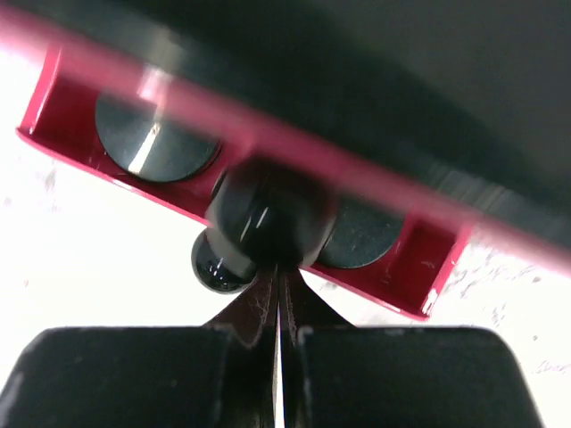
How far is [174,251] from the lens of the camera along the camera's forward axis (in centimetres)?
23.6

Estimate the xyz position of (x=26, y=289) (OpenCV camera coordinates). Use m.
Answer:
(-0.171, 0.049, 0.229)

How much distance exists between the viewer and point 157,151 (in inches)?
7.08

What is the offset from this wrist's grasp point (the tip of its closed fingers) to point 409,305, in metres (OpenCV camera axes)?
(0.077, 0.033, 0.058)

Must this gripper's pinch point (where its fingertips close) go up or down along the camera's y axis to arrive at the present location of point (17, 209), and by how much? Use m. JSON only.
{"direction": "up", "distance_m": 0.024}

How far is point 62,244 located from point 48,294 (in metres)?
0.036

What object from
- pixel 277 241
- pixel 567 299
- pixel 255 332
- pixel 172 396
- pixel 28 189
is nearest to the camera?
pixel 172 396

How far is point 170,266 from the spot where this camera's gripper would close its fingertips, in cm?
11.7

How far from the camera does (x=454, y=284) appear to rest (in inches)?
10.29

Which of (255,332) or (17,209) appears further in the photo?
(17,209)

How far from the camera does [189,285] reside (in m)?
0.240

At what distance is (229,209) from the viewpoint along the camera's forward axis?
13.1cm

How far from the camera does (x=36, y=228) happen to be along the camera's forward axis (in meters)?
0.225

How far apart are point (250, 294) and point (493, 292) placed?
24.1 centimetres

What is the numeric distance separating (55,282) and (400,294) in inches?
8.90

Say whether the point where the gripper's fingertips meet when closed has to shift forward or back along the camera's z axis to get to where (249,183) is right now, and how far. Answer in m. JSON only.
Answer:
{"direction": "back", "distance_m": 0.019}

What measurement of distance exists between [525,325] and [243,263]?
0.845 ft

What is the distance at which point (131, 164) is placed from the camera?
0.180 m

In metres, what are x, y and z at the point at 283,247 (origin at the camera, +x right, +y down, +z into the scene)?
(0.000, 0.012, 0.129)

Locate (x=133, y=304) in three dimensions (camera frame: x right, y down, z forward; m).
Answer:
(-0.103, 0.061, 0.238)

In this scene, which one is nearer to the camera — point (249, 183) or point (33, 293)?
point (249, 183)

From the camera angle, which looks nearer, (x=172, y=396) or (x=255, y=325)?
(x=172, y=396)

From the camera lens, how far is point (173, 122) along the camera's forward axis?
0.177 meters

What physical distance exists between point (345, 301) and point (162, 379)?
0.770 feet

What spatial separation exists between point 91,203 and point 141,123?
84 millimetres

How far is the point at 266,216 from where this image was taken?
0.125 metres

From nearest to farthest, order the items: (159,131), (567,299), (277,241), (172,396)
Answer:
(172,396)
(277,241)
(159,131)
(567,299)
